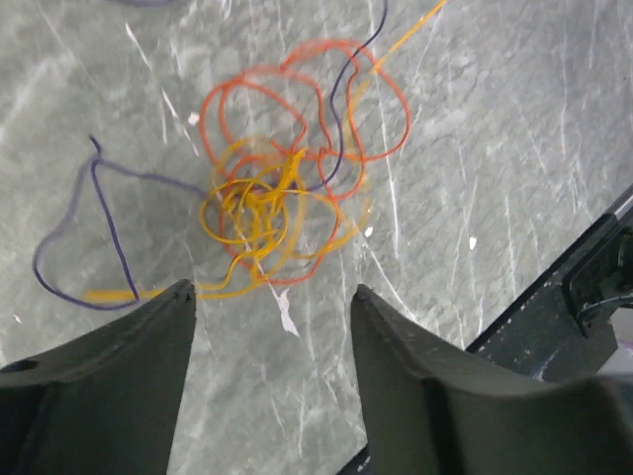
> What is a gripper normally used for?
Grasping and holding things
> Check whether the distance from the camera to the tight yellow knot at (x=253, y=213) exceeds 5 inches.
yes
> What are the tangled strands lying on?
A scuffed grey surface
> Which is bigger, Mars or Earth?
Earth is bigger than Mars.
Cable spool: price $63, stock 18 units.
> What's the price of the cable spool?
The cable spool costs $63.
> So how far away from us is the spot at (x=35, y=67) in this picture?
8.2 inches
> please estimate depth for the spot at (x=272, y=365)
10.8 inches
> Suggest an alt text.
A robot gripper is poised above tangled strands of several colours on a scuffed grey surface.
